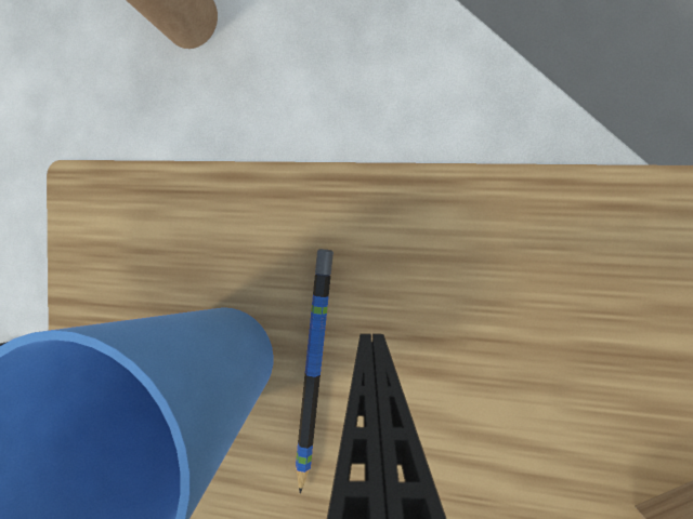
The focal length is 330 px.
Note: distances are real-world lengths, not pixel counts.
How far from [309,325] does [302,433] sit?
0.06 m

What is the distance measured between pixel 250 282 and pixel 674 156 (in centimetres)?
72.5

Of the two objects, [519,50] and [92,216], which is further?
[519,50]

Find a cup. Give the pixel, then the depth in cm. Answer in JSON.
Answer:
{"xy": [110, 422], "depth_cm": 15.6}

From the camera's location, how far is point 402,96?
0.593 ft

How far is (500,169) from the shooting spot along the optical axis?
174mm

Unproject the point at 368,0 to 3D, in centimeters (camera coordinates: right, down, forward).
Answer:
(1.2, -14.4, 18.1)

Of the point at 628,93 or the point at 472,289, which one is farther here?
the point at 628,93

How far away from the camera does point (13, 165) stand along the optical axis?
0.725 ft

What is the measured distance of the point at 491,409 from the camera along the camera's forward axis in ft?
0.59

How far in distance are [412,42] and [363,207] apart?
0.09 meters

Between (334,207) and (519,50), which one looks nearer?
(334,207)

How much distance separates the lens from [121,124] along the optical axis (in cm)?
20.7

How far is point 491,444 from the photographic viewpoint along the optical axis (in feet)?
0.60

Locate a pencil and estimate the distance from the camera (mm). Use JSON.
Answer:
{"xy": [313, 363], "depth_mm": 186}

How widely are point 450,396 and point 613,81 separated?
61.6cm

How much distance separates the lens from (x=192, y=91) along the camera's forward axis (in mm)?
199

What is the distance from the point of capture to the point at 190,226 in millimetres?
202

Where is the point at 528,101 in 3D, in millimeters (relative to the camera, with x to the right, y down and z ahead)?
(96, -83, 171)
